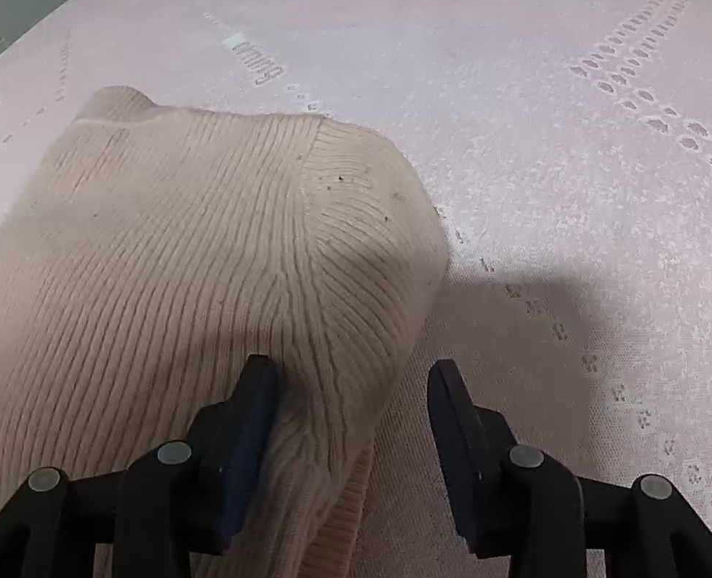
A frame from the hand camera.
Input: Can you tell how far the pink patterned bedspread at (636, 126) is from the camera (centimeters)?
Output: Roughly 23.4 cm from the viewpoint.
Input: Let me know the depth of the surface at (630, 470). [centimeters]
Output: 12.8 cm or so.
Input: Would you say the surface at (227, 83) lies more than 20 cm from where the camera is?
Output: Yes
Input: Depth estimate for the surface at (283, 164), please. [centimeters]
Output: I'd estimate 18.0 cm.
